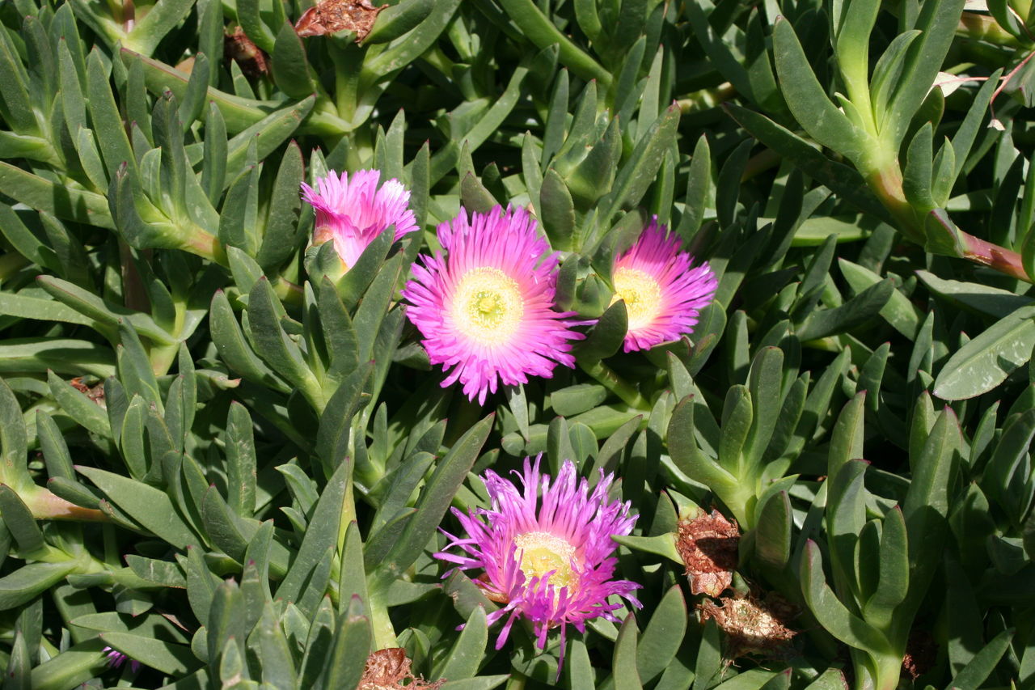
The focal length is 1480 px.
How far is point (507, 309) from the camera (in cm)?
45.1
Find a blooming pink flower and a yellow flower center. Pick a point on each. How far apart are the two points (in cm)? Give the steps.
Blooming pink flower: pixel (547, 549), depth ≈ 42.1 cm
Yellow flower center: pixel (487, 306), depth ≈ 45.3 cm
Gap in the image plane ≈ 7.2 cm
Depth gap = 45.3 - 42.1 = 3.2 cm
Distance = √(gap in the image plane² + depth gap²) = √(7.2² + 3.2²) = 7.9 cm
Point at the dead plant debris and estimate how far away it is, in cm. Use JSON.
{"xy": [753, 624], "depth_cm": 38.9}
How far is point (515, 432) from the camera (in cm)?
43.4
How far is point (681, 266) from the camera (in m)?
0.448
